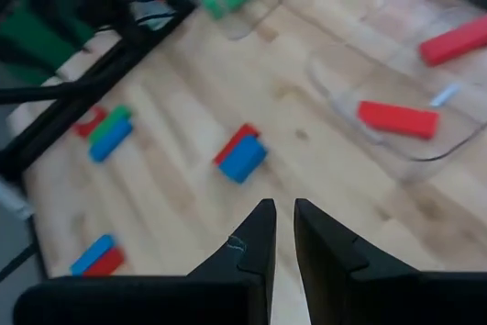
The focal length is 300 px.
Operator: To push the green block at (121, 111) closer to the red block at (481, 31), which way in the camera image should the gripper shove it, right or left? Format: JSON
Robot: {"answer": "right"}
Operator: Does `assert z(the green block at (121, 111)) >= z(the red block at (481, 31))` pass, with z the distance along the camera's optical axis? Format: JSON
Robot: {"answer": "yes"}
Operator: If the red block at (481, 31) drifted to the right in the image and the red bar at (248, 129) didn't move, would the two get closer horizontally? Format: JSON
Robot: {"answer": "no"}
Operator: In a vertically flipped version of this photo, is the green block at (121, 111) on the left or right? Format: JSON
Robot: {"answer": "left"}
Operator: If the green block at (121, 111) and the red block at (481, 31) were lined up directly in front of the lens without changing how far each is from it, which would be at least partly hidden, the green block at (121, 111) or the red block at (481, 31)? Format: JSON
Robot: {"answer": "the green block"}
